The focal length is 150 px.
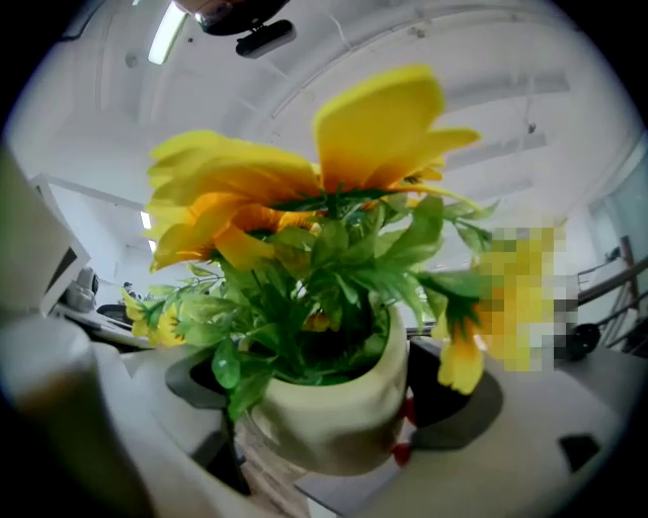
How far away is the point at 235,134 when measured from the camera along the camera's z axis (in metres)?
1.60
